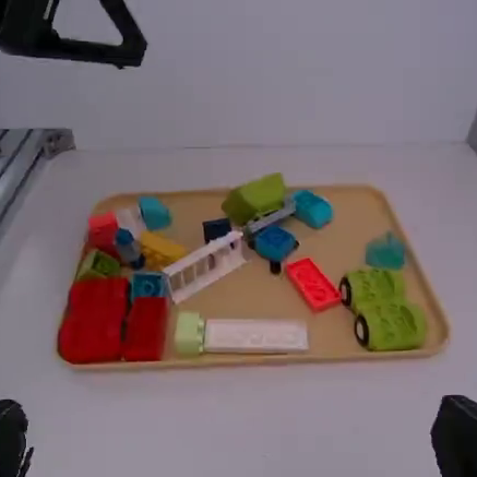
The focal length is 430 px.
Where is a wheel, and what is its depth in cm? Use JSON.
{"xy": [360, 324], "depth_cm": 40.6}
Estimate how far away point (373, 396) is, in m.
0.372
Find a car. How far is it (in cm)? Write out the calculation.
Location: (394, 324)
Edge pixels: (355, 325), (426, 325)
Apparent span = 426 - 355 = 71 px
Real span ~ 6.4 cm
Distance from the camera = focal length * real span / apparent span = 430 * 6.4 / 71 = 38.8 cm
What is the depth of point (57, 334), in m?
0.425
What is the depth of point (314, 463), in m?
0.333
